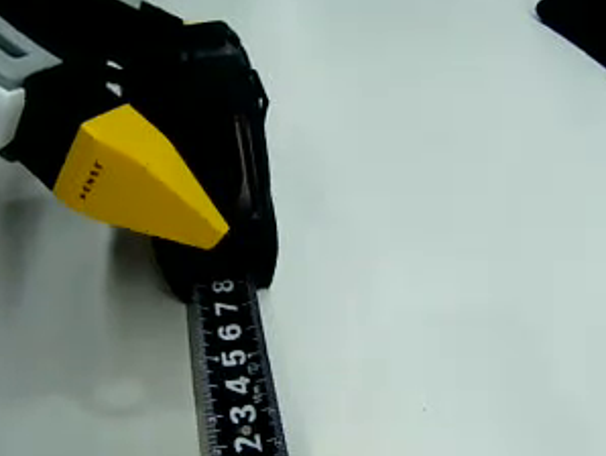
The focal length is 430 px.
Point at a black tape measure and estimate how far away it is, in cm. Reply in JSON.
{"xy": [243, 442], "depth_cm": 11.7}
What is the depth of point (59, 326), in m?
0.161
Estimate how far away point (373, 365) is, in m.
0.141
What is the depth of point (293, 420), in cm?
13.3
